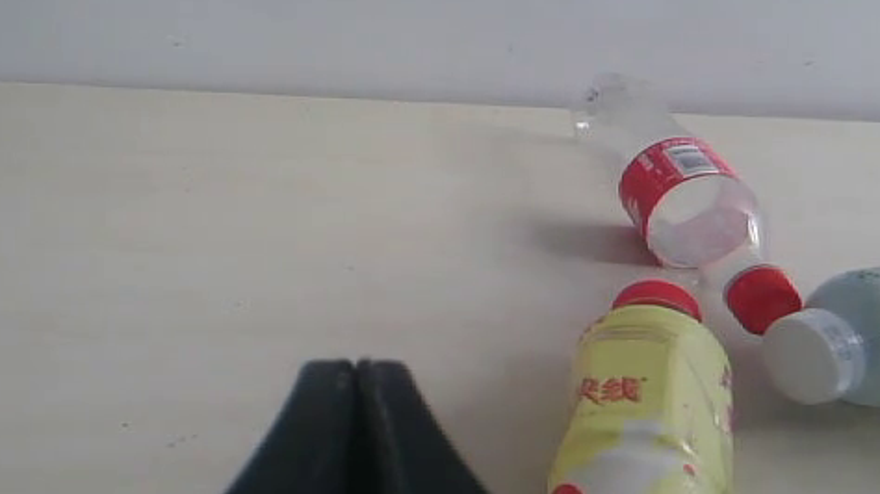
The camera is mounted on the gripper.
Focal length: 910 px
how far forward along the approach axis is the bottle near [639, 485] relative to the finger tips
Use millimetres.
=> 148
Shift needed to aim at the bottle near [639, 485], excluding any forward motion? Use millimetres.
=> 93 right and 127 down
